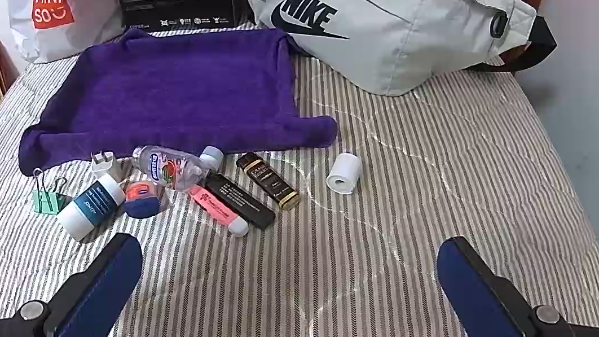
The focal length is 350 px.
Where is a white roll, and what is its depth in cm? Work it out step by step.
Pixel: (344, 173)
Endpoints: (336, 192), (353, 154)
Span in pixels = √((353 - 336)² + (192 - 154)²) = 42 px
Actual span ≈ 4.2 cm
Depth = focal length · actual span / span in pixels = 350 · 4.2 / 42 = 35.0 cm
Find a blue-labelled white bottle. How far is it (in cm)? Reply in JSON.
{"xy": [92, 203], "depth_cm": 30.3}
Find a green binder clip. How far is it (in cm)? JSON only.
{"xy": [49, 200], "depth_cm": 32.3}
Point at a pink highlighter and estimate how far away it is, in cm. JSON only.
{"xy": [216, 206], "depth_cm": 32.6}
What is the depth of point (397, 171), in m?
0.366
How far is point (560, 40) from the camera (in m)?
0.491
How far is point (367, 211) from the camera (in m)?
0.334
